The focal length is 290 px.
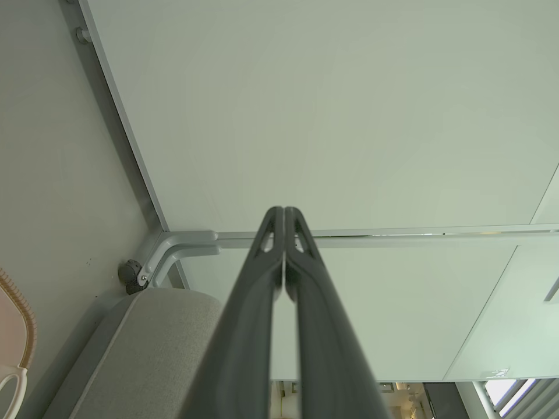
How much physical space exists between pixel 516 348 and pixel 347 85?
1375 mm

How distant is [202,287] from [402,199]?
75.5cm

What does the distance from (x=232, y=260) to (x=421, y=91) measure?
73.9 cm

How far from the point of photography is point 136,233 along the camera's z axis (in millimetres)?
885

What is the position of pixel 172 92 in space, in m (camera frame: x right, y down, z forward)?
(-0.260, -0.285, 0.672)

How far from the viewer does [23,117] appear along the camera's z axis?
51.1cm

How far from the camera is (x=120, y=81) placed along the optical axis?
662mm

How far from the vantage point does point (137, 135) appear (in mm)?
738

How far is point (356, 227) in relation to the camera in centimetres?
88.3

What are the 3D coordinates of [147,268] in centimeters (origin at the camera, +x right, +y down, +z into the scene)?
(-39.9, 17.8, 85.3)

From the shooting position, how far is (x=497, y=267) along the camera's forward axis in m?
0.954

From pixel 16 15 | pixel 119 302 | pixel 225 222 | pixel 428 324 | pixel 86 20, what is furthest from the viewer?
pixel 428 324

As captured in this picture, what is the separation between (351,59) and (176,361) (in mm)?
737

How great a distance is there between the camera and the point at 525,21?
54.8cm

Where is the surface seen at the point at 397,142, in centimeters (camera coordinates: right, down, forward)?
(30.0, -17.1, 71.7)

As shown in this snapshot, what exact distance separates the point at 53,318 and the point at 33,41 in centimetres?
56.9

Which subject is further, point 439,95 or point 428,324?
point 428,324

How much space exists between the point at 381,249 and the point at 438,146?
0.371 m

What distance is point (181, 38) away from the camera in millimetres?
604

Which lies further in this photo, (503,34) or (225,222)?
(225,222)

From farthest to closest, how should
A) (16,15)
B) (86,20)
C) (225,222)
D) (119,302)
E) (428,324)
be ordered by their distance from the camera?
1. (428,324)
2. (225,222)
3. (119,302)
4. (86,20)
5. (16,15)

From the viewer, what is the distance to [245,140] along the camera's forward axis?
735mm

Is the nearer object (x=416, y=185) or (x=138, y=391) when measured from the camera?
(x=138, y=391)
